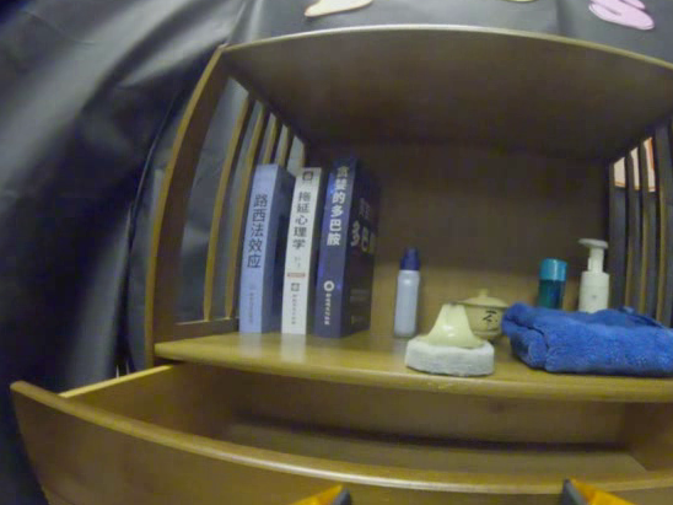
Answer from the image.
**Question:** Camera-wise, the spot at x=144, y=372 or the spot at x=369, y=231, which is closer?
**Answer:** spot at x=144, y=372

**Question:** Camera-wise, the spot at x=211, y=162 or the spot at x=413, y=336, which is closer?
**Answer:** spot at x=413, y=336

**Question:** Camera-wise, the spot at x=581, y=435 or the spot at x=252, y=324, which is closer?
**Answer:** spot at x=581, y=435

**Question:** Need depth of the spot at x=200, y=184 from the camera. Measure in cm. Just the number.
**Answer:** 81.6

